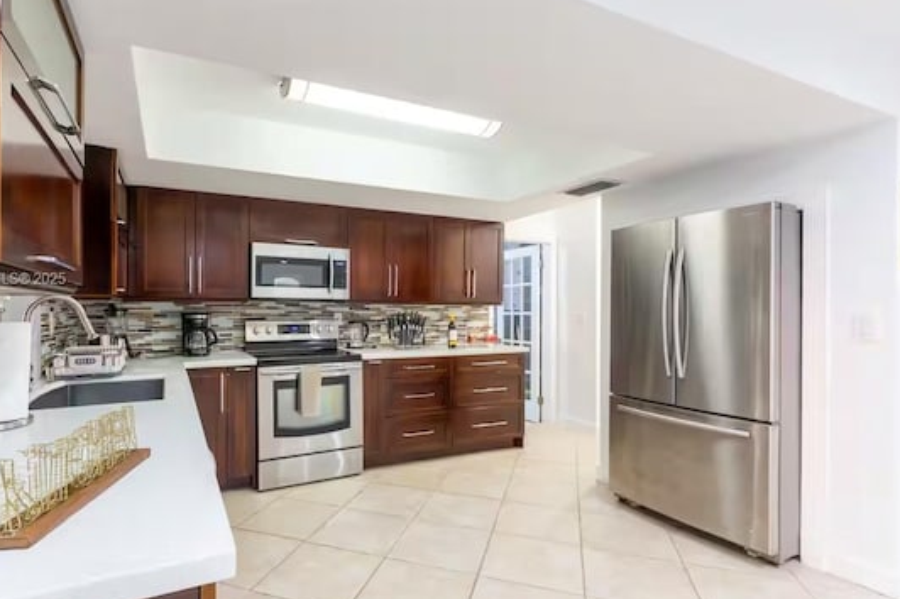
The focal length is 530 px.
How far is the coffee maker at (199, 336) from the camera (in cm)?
366.4
